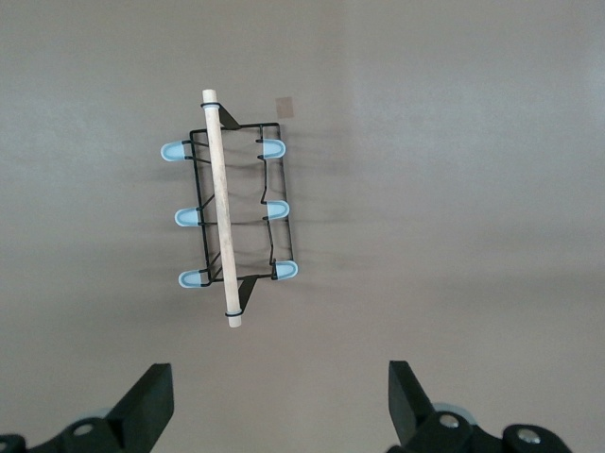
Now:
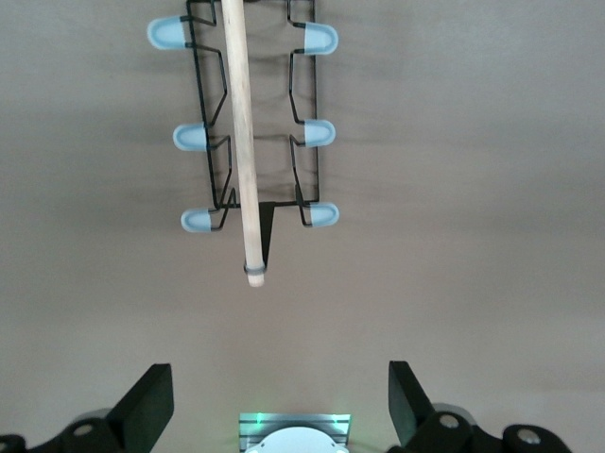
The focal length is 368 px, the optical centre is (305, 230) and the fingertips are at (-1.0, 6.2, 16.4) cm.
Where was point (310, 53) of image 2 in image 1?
[268, 157]
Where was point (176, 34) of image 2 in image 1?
[179, 151]
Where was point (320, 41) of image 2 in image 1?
[274, 149]
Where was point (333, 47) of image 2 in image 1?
[282, 152]
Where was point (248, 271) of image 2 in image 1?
[228, 316]
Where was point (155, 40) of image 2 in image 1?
[165, 156]
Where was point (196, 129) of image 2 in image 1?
[191, 211]
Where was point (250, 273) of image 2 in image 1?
[230, 317]
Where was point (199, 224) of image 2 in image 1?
[193, 282]
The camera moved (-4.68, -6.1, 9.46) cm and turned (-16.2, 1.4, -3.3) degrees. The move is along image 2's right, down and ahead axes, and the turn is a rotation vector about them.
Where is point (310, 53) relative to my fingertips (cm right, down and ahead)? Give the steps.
Match in image 1: (268, 157)
Lens distortion: small
With the camera's turn undone = (268, 157) rotated by (16.2, -1.4, 3.3) degrees = (262, 36)
Parallax in x = 262 - 310 = -48 px
Pixels from centre = 262 - 305 = -43 px
Depth = (focal length · move right - pixels from centre · move ahead) / parallax = (368 · (-4.68) - (-43) · 9.46) / (-48) = (-1722.24 - (-406.78)) / (-48) = -1315.46 / (-48) = 27.4 cm
Right of the camera ≈ 0.4 cm
Down from the camera ≈ -13.3 cm
From the fingertips = (right, down, depth) - fingertips = (0.4, -13.3, 27.4) - (-1.0, 6.2, 16.4) = (1.4, -19.5, 11.0) cm
Is that point where the fingertips would close? no
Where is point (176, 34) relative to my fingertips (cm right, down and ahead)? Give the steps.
Match in image 1: (179, 151)
Lens distortion: small
With the camera's turn undone = (179, 151) rotated by (16.2, -1.4, 3.3) degrees = (162, 22)
Parallax in x = 162 - 176 = -14 px
Pixels from centre = 162 - 305 = -143 px
Depth = (focal length · move right - pixels from centre · move ahead) / parallax = (368 · (-4.68) - (-143) · 9.46) / (-14) = (-1722.24 - (-1352.78)) / (-14) = -369.46 / (-14) = 26.4 cm
Right of the camera ≈ -9.4 cm
Down from the camera ≈ -14.3 cm
From the fingertips = (right, down, depth) - fingertips = (-9.4, -14.3, 26.4) - (-1.0, 6.2, 16.4) = (-8.4, -20.5, 10.0) cm
Is that point where the fingertips would close? no
